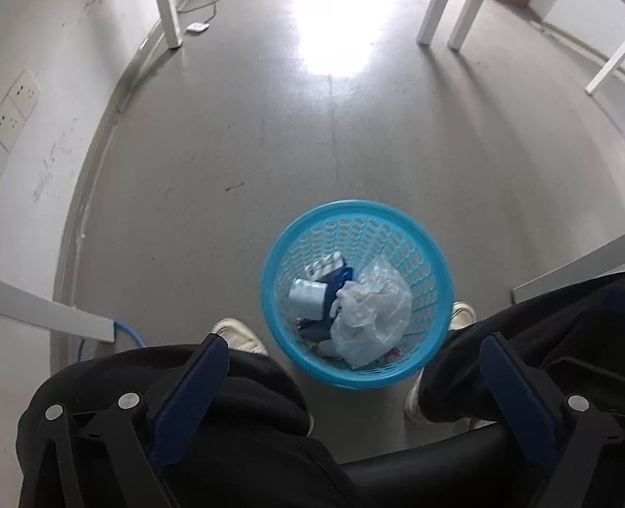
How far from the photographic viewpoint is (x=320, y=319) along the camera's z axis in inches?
20.46

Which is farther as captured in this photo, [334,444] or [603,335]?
[334,444]

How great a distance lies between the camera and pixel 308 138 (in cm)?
79.1

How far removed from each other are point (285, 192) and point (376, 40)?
2.525 feet

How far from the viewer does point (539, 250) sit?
27.68 inches

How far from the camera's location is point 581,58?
1.242 meters

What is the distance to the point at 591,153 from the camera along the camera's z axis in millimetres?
871

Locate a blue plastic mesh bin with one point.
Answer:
(294, 241)

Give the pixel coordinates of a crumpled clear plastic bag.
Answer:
(372, 312)

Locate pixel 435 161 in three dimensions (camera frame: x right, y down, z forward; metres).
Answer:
(0.331, -0.254, 0.781)

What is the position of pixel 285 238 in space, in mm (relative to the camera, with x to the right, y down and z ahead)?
(-37, -21, 423)

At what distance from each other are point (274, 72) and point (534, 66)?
4.210 feet

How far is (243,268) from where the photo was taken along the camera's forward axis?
2.197 feet

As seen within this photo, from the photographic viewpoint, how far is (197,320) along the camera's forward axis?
0.630 m

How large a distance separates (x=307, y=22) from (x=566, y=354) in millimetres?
1340

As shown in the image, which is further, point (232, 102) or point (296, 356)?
point (232, 102)

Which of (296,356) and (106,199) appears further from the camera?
(106,199)

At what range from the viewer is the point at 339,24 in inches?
39.89

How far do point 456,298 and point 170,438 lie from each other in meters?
0.694

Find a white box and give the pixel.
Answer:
[307, 298]
